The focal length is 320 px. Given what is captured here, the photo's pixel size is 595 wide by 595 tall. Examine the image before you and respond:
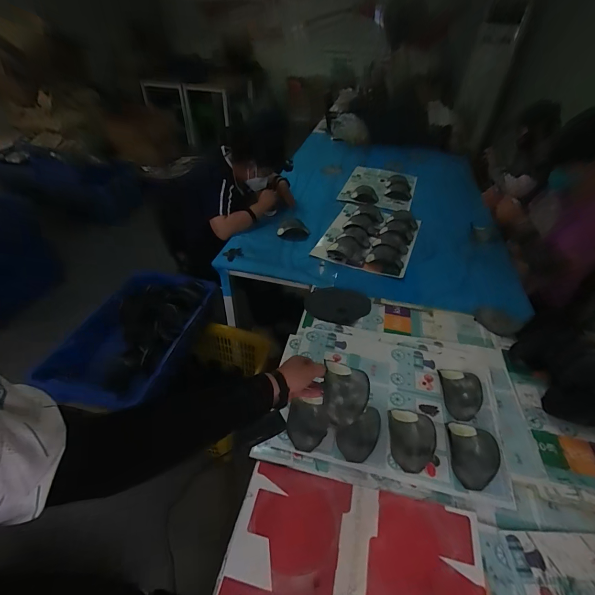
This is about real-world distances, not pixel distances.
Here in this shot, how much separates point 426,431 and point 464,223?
128.1 cm

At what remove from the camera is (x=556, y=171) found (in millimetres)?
1464

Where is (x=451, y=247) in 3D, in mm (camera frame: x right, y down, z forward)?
(766, -251, 1593)

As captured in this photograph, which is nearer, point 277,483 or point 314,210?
point 277,483

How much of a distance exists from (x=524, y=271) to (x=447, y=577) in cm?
141.9

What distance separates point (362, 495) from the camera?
0.685 m

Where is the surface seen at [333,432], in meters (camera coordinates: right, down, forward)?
(0.086, 0.326, 0.777)

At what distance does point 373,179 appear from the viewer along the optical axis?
215.5cm

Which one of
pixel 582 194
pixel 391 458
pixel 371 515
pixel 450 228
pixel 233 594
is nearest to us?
pixel 233 594

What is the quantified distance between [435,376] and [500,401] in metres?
0.173

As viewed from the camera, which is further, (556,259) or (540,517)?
(556,259)

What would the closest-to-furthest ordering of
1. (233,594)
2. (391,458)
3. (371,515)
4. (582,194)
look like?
(233,594) < (371,515) < (391,458) < (582,194)

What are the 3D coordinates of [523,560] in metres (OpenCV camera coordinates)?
(0.433, 0.504, 0.615)

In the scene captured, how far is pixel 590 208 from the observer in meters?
1.359

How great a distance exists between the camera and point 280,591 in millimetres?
567

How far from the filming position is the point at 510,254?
1.629m

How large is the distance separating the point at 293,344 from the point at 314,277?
348mm

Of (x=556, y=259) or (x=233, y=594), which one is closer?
(x=233, y=594)

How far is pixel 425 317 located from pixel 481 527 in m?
0.615

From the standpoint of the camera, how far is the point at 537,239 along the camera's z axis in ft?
4.912

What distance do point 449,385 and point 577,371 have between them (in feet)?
1.130

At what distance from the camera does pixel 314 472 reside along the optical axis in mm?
718

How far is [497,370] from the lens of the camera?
0.952m
